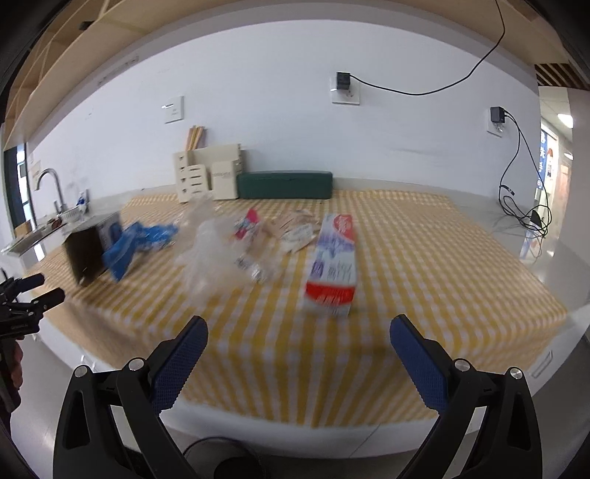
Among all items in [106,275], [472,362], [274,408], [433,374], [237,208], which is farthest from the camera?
[237,208]

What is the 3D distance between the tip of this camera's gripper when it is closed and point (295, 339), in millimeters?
77

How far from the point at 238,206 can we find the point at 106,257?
1.234 ft

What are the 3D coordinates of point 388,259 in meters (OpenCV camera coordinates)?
(0.136, 0.007, 0.321)

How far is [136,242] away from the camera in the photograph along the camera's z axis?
32.0cm

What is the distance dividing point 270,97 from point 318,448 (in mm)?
1023

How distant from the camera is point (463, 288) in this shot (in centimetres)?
24.5

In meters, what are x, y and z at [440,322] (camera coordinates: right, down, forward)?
(0.152, 0.073, 0.199)

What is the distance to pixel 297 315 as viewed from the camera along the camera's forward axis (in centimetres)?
22.2

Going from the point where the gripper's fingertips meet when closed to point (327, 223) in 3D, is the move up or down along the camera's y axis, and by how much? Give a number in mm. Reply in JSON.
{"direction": "up", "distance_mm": 83}

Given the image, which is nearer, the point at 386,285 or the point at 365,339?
the point at 365,339

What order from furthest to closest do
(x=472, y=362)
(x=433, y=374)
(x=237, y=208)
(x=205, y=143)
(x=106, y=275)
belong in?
(x=205, y=143) → (x=237, y=208) → (x=106, y=275) → (x=472, y=362) → (x=433, y=374)

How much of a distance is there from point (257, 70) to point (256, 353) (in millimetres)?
761

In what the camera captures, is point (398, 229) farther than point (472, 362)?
Yes

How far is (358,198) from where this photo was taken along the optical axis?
0.647 m

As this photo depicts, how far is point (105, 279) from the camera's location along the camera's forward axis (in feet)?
0.886

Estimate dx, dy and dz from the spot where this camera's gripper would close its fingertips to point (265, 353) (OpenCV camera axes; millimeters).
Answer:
(-29, 51, 56)

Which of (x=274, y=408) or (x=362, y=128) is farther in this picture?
(x=362, y=128)

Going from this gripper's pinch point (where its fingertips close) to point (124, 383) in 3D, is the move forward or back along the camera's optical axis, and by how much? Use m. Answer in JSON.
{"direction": "back", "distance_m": 0.078}

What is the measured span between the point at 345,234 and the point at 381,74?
23.66 inches

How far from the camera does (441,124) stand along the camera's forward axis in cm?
54.7

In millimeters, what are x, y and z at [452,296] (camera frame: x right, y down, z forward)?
(195, 53, 234)

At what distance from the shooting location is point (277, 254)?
338 mm

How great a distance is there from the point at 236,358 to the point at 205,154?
24.97 inches

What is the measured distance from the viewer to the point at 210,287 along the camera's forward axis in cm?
22.1

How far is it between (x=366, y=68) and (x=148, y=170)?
872 millimetres

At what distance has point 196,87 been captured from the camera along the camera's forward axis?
1.846ft
